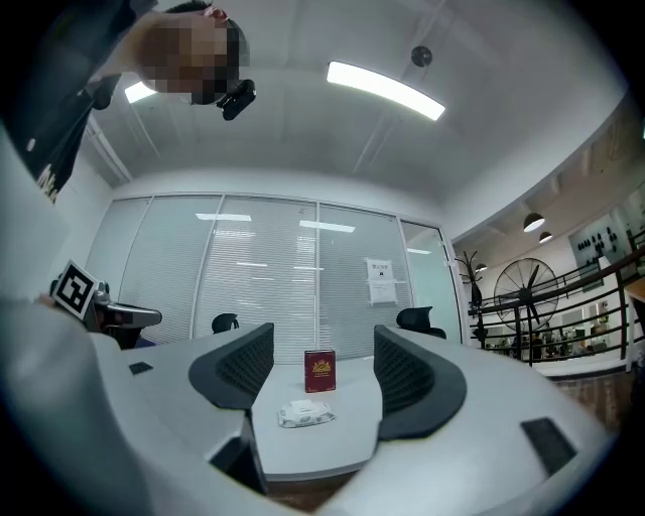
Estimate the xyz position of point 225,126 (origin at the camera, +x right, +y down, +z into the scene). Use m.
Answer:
(-1.479, -1.910, 1.675)

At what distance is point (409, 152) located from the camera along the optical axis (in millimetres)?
2077

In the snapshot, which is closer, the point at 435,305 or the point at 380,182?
the point at 435,305

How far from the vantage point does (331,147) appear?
2.119 meters

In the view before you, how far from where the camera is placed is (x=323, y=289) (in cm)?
134.8

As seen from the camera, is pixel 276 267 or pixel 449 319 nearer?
pixel 276 267

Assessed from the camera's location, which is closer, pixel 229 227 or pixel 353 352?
pixel 353 352

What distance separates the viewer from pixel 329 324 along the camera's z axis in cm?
124.6

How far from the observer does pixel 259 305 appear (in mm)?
1180

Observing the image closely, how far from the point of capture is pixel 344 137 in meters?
1.963

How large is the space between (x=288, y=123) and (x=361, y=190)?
4.708 ft

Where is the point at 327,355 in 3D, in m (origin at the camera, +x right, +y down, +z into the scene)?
(0.019, 0.531, 0.709)

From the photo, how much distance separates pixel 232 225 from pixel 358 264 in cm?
132.7

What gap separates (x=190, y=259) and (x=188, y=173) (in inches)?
49.12

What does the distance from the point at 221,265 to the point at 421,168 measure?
3.371 m

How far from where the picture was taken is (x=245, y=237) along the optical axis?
137.0 centimetres

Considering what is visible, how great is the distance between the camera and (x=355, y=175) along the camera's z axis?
2.022m

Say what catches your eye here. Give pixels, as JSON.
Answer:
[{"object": "pack", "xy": [303, 411]}]
